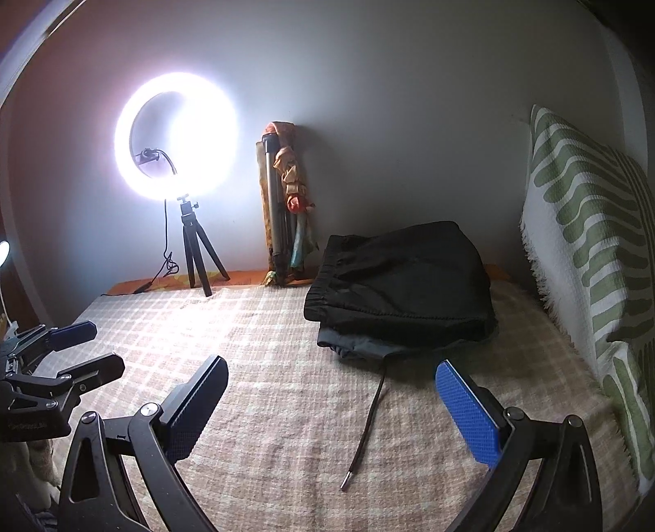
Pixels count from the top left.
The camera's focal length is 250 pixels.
How far away from the viewer does pixel (364,403) sit in mm? A rough figure will do. About 286 millimetres.
Estimate the distance that separates pixel (371,315) and pixel (308,130). (Unit: mm) A rough figure will do. About 412 millimetres.
camera to pixel (308,130) distance pls
(Unit: mm) A rough figure will do. About 477 millimetres.
Please report the distance between the lens and pixel (371,315). (Unit: mm) A rough figure will do. About 337 millimetres.
Pixel (464,353) to pixel (303,109), how far in mm? A rough figure will do. About 561 millimetres.
